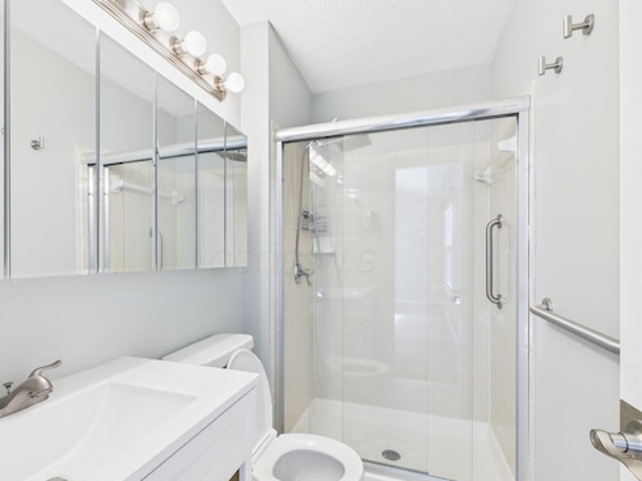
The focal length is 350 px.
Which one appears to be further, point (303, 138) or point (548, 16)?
point (303, 138)

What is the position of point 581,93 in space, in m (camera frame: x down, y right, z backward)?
(-0.43, 0.77, -1.14)

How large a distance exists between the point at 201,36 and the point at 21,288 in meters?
1.18

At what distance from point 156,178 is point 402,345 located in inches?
68.1

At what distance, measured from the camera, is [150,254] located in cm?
112

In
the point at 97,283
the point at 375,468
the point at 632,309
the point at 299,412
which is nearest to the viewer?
the point at 632,309

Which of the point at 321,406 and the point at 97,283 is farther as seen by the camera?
the point at 321,406

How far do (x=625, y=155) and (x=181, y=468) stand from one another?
2.96ft

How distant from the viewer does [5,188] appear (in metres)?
0.70

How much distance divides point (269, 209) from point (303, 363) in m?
1.00

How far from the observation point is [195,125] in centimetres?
138

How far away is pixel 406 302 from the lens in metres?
2.21

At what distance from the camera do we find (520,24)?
5.78ft

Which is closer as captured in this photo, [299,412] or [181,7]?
[181,7]

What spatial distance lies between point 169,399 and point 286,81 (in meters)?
1.91

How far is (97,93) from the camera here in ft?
3.14

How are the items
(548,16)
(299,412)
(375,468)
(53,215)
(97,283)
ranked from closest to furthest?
(53,215)
(97,283)
(548,16)
(375,468)
(299,412)

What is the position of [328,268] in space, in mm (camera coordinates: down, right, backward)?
(188, 32, -2251)

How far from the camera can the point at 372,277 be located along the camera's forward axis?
7.36 feet

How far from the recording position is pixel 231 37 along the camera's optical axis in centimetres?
183

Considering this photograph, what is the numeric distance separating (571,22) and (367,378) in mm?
1916

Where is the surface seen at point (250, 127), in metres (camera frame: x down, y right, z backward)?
(-0.59, -0.39, -1.87)

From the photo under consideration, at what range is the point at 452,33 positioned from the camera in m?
2.10
